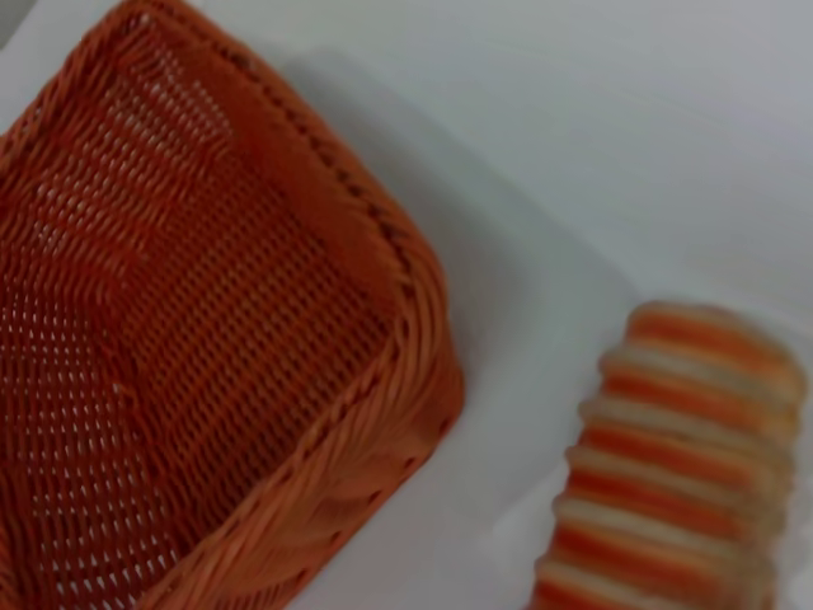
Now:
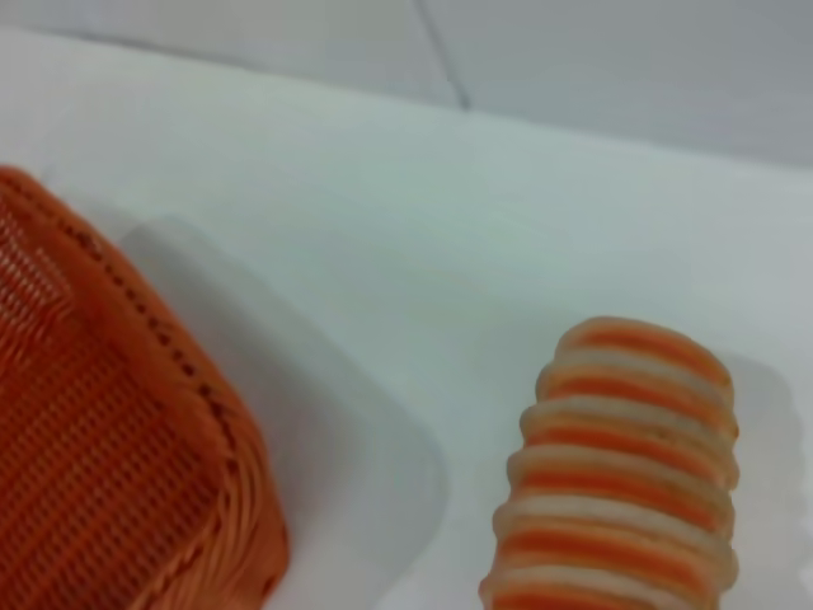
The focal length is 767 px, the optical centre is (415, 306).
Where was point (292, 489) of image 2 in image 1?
[462, 327]
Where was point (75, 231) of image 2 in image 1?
[230, 53]
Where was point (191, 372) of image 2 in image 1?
[357, 193]
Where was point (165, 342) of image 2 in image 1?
[329, 163]
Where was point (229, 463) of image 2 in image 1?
[405, 288]
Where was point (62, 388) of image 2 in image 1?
[227, 226]
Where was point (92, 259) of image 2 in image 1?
[249, 81]
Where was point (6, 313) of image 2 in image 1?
[168, 150]
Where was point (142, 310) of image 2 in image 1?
[303, 131]
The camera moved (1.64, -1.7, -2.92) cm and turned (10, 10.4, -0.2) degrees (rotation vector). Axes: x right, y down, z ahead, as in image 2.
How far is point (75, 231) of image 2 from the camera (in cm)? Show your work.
Same point in image 1: (230, 53)
Lens distortion: small
With the camera's turn undone = (230, 53) rotated by (-10, -10.4, 0.2) degrees = (86, 183)
Disparity in y = 183 - 231 = -48 px
Pixels from centre = 183 - 306 = -123 px
Depth = (focal length * move down - pixels from centre * move ahead) / disparity = (767 * (-1.7) - (-123) * (-2.92)) / (-48) = (-1303.9 - 359.16) / (-48) = -1663.06 / (-48) = 34.6 cm
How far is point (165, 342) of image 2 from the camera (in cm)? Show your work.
Same point in image 1: (329, 163)
Lens distortion: small
With the camera's turn undone = (329, 163) rotated by (-10, -10.4, 0.2) degrees = (186, 296)
Disparity in y = 296 - 342 = -46 px
Pixels from centre = 296 - 306 = -10 px
Depth = (focal length * move down - pixels from centre * move ahead) / disparity = (767 * (-1.7) - (-10) * (-2.92)) / (-46) = (-1303.9 - 29.2) / (-46) = -1333.1 / (-46) = 29.0 cm
